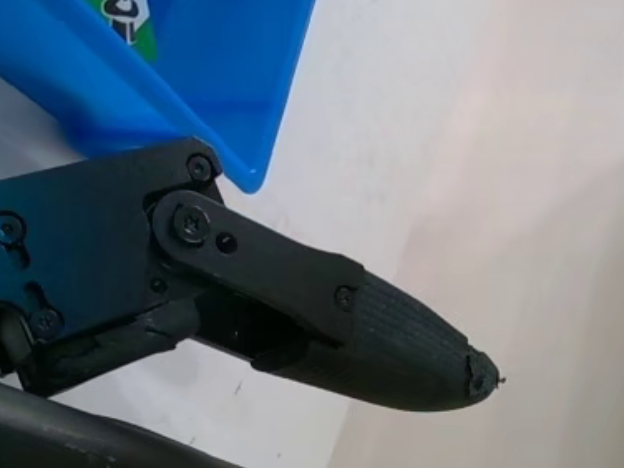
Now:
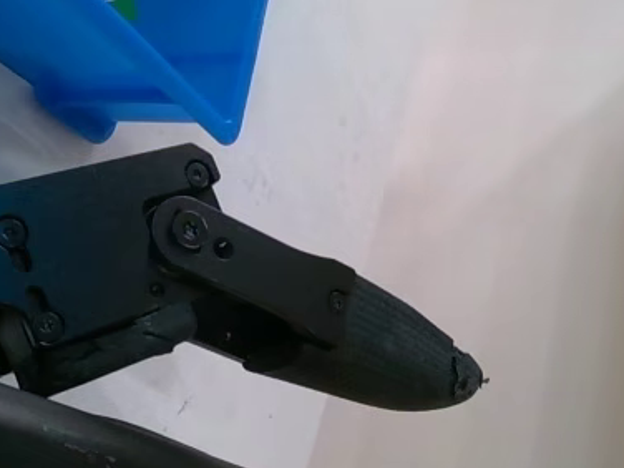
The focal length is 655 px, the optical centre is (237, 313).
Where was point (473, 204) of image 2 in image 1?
[498, 249]
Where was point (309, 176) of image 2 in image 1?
[332, 217]
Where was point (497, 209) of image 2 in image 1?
[521, 256]
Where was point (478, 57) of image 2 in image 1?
[512, 101]
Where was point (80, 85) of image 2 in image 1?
[106, 126]
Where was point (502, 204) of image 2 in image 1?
[527, 251]
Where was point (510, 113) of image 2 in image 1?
[540, 160]
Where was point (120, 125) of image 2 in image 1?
hidden
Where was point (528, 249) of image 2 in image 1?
[551, 299]
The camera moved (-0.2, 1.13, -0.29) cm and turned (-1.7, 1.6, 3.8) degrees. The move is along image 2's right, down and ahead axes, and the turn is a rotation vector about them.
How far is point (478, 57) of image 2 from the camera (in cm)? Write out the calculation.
Same point in image 1: (512, 101)
Lens distortion: small
Without the rotation = (512, 101) rotated by (1.7, -1.6, -3.8) degrees = (478, 65)
Shift in y = 65 - 57 = 8 px, too small to triangulate
Estimated depth: about 83.7 cm
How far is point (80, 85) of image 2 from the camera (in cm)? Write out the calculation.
Same point in image 1: (106, 126)
Lens distortion: small
Without the rotation = (106, 126) rotated by (1.7, -1.6, -3.8) degrees = (73, 113)
Shift in y = 113 - 85 = 28 px
Pixels from centre = 113 - 313 = -200 px
Depth = (focal length * move down - pixels from centre * move ahead) / shift = (655 * 1.13 - (-200) * (-0.29)) / 28 = (740.15 - 58) / 28 = 682.15 / 28 = 24.4 cm
